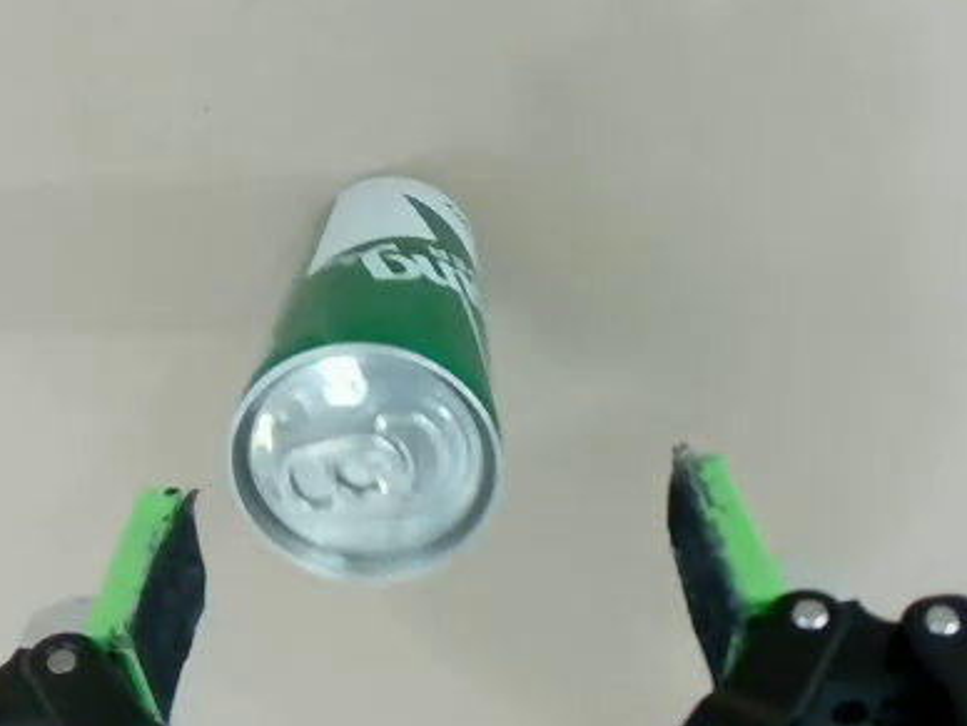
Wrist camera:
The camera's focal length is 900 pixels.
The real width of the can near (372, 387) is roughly 44 millimeters.
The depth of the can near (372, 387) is 160 millimeters.
